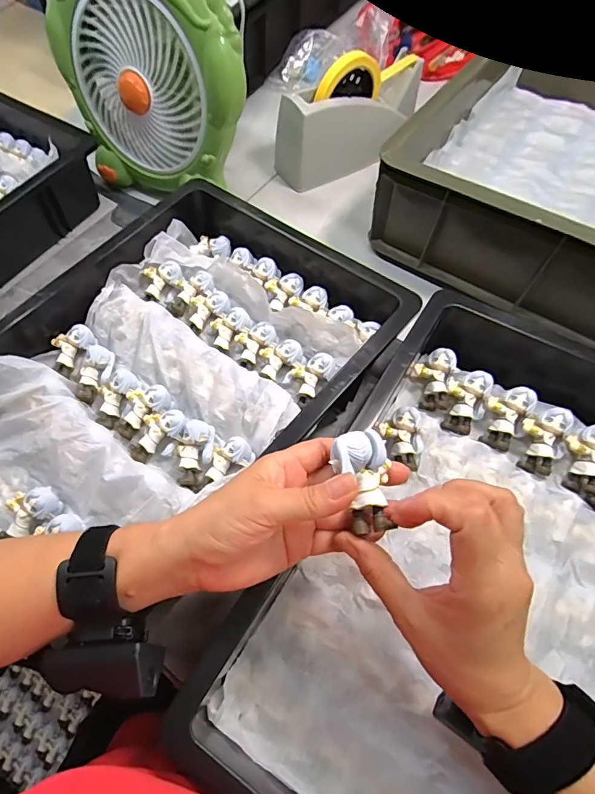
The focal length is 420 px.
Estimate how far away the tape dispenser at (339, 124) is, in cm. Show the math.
Opposite edges: (274, 166), (423, 62)
Physical span ≈ 24.5 cm
Span in pixels = √((423 - 274)² + (166 - 62)²) = 182 px
Distance = focal length × physical span / span in pixels = 420 × 24.5 / 182 = 56.5 cm
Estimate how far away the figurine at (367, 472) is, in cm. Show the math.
Opposite edges: (349, 431), (383, 534)
Physical span ≈ 6.5 cm
Span in pixels = √((383 - 349)² + (534 - 431)²) = 108 px
Distance = focal length × physical span / span in pixels = 420 × 6.5 / 108 = 25.3 cm
